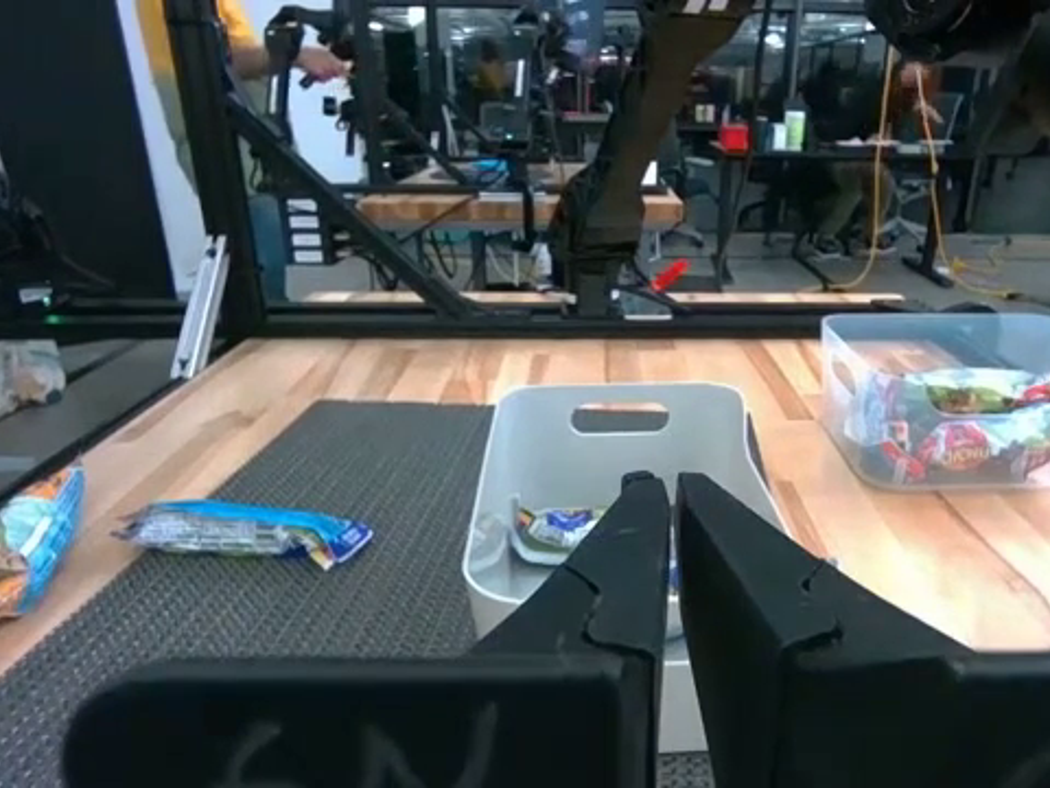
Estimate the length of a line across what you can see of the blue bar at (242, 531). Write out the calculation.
Real size ≈ 13.3 cm
Edge pixels: (127, 518), (366, 546)
Size in pixels = √((366 - 127)² + (546 - 518)²) = 241 px
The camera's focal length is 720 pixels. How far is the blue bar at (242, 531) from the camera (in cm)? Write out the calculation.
Depth = focal length × real size / size in pixels = 720 × 13.3 / 241 = 39.7 cm
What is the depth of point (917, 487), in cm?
46.4
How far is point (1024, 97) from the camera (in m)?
0.266
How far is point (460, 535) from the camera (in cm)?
41.4
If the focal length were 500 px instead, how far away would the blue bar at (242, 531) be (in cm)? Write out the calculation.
Depth = focal length × real size / size in pixels = 500 × 13.3 / 241 = 27.6 cm
